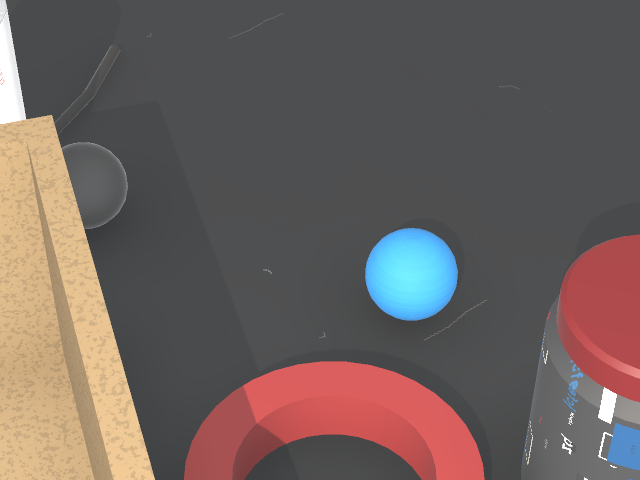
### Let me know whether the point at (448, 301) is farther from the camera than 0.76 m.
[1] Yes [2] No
2

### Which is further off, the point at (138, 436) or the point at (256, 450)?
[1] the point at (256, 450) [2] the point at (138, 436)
1

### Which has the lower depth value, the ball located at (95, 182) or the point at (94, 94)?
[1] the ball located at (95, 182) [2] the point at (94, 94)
1

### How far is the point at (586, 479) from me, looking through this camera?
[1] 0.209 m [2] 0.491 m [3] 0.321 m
2

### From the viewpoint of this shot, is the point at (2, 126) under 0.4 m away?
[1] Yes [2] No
2

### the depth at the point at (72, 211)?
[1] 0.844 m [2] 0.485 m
2

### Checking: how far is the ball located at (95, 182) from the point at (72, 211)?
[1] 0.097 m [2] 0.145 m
2

